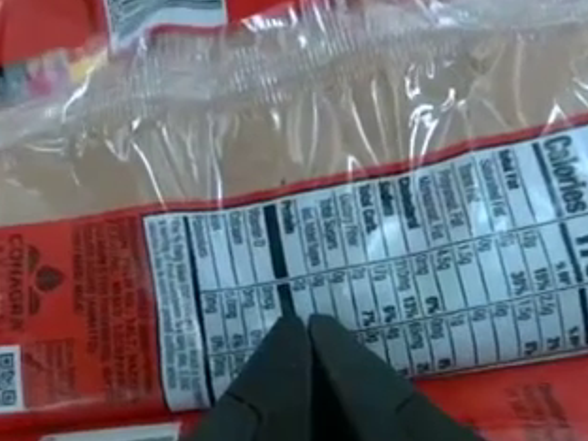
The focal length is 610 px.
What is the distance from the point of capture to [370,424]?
0.07 meters

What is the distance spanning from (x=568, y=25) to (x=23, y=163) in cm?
12.1

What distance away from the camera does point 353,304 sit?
11.9 cm

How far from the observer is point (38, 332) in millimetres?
120

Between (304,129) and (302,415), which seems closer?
(302,415)

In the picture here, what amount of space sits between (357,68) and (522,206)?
0.04m

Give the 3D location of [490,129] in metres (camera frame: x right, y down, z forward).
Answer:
(0.040, -0.019, 0.130)

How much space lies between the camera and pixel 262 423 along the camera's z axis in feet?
0.22

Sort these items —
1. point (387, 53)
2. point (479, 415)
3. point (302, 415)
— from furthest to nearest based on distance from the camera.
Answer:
1. point (387, 53)
2. point (479, 415)
3. point (302, 415)

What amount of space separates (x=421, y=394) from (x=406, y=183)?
0.06m

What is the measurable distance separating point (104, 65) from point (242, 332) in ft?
0.23

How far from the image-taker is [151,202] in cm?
12.9

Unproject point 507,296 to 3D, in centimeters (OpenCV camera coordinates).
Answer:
(3.9, 1.4, 11.7)

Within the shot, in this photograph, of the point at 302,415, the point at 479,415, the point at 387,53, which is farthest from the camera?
the point at 387,53

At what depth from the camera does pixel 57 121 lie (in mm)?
135

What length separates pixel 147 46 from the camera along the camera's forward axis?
0.14 meters

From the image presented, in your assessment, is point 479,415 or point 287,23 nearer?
point 479,415

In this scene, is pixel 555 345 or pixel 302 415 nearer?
pixel 302 415

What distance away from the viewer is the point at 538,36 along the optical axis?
133mm

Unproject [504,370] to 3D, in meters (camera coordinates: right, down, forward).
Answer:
(0.038, 0.028, 0.115)

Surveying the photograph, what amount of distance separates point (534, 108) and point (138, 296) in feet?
0.29

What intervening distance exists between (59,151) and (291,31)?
2.30 inches

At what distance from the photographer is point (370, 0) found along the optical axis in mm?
138
